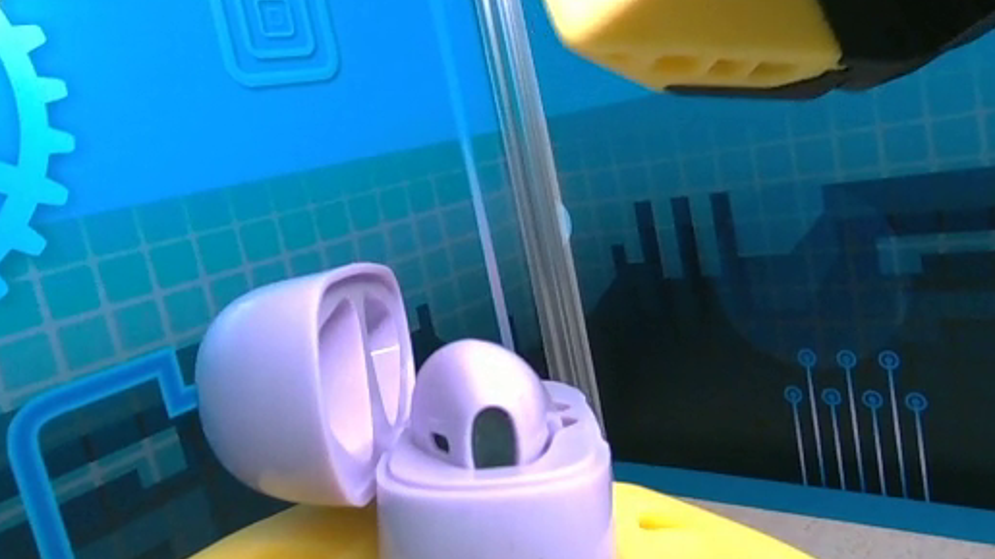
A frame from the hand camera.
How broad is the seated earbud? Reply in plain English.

My estimate is 1.2 cm.

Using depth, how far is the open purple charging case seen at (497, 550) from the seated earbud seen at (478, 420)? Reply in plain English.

Around 1.0 cm.

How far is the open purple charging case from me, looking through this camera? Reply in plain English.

About 6.0 cm.

